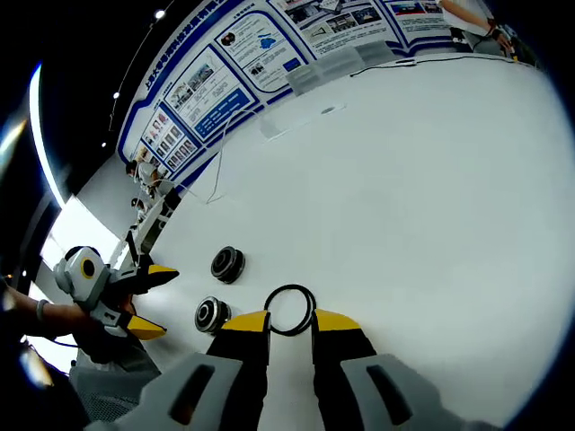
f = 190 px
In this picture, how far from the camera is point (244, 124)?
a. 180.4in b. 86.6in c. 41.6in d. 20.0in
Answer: b.
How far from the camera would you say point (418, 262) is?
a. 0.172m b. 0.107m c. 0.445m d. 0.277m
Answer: b.
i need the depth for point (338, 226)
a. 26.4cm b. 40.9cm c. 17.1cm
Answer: c.
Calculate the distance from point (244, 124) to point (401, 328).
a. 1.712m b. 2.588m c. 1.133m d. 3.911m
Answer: b.
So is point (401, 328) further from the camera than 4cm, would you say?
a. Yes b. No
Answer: a.
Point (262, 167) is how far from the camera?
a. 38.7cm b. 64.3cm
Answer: a.
